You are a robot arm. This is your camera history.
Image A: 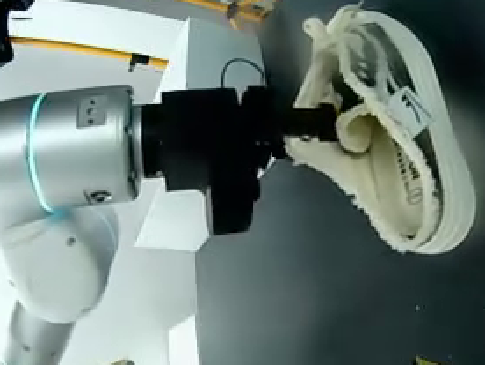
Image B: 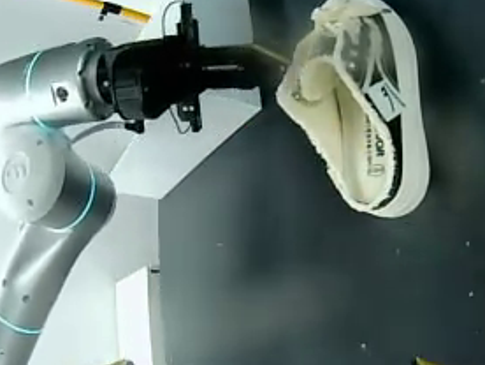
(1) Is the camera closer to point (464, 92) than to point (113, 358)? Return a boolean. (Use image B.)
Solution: true
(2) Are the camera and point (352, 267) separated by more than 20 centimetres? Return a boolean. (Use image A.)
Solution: true
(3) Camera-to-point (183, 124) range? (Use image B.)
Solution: approx. 56.3 centimetres
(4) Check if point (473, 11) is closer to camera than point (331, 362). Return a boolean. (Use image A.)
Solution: true
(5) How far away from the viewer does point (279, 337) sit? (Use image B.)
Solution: approx. 42.3 centimetres
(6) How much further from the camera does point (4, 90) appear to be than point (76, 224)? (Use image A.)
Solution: approx. 131.8 centimetres
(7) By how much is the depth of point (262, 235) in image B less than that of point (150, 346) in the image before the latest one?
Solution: 94.0 centimetres
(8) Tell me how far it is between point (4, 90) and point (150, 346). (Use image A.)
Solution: approx. 147.3 centimetres
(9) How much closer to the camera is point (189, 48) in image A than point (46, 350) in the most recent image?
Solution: 67.0 centimetres
